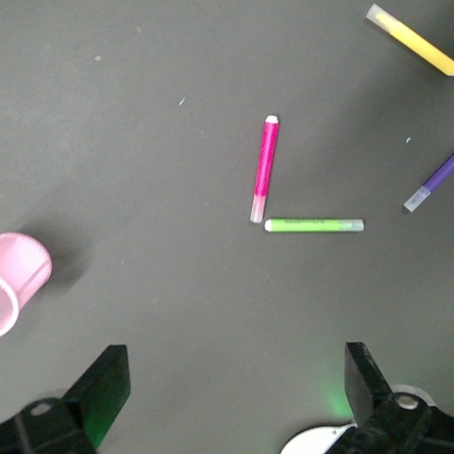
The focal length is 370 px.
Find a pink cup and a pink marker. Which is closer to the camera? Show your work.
Pink cup: at (15, 280), depth ≈ 39.9 cm
Pink marker: at (270, 131), depth ≈ 44.3 cm
Compare the depths: 39.9 < 44.3
Closer to the camera: pink cup
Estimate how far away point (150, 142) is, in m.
0.442
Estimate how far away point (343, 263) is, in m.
0.529
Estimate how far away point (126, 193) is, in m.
0.459
